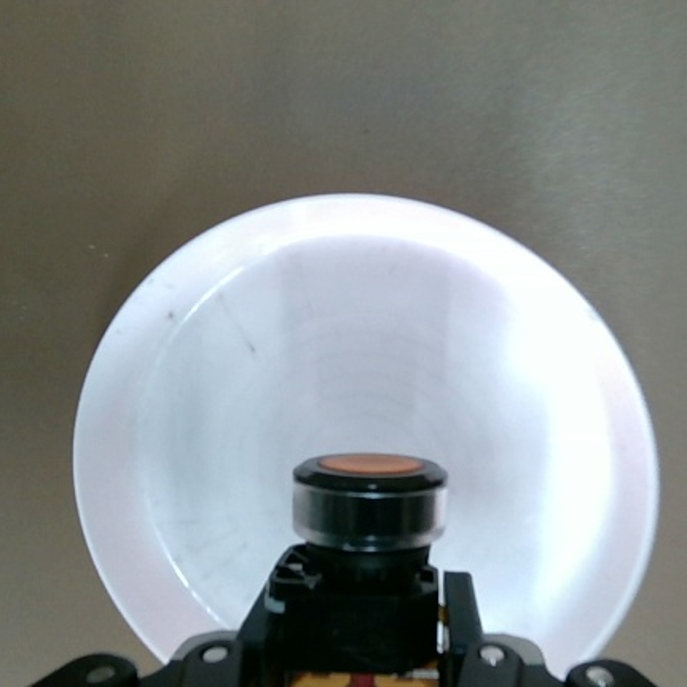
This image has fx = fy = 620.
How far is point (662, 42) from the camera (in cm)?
17.7
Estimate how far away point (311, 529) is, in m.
0.136
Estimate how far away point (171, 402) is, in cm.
20.6
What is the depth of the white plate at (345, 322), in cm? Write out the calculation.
Physical span ≈ 18.1 cm
Edge pixels: (77, 420), (652, 441)
Span in the image = √((652 - 77)² + (441 - 420)²) = 575 px
Distance = focal length · physical span / span in the image = 620 · 18.1 / 575 = 19.5 cm
